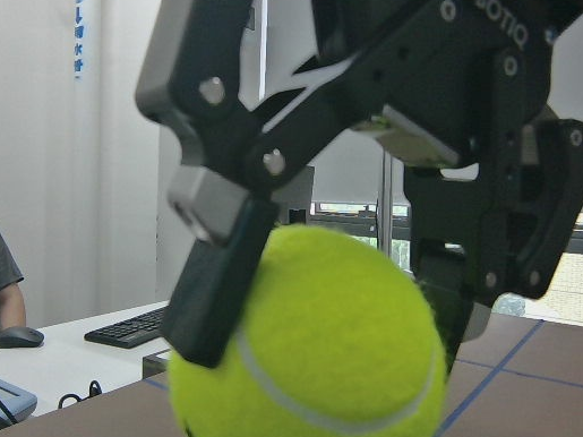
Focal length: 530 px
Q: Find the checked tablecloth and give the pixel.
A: I can't see the checked tablecloth here.
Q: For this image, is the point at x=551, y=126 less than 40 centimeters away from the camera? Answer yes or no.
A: Yes
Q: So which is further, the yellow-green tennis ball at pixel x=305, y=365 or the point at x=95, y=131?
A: The point at x=95, y=131
